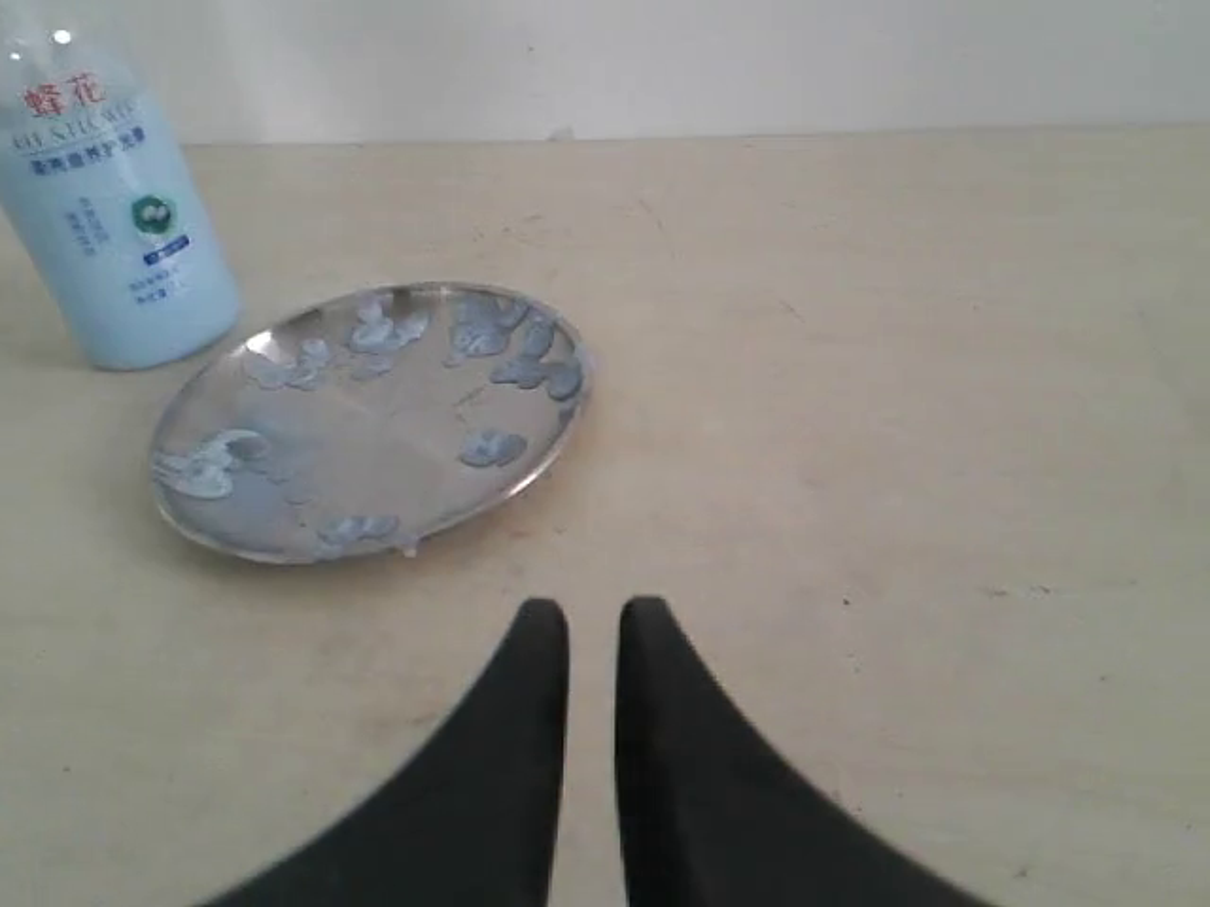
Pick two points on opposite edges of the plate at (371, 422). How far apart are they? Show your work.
True span ~ 20.0 cm
Edge pixels: (152, 438), (582, 407)
Span in pixels = sqrt((582 - 152)**2 + (438 - 407)**2) = 431 px
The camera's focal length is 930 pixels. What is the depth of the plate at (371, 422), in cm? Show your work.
Distance from the camera = focal length * true span / span in pixels = 930 * 20.0 / 431 = 43.2 cm
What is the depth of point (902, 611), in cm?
32.0
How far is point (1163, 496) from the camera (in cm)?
34.8
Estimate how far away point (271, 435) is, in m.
0.445
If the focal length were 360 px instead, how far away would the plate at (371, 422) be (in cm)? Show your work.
Distance from the camera = focal length * true span / span in pixels = 360 * 20.0 / 431 = 16.7 cm
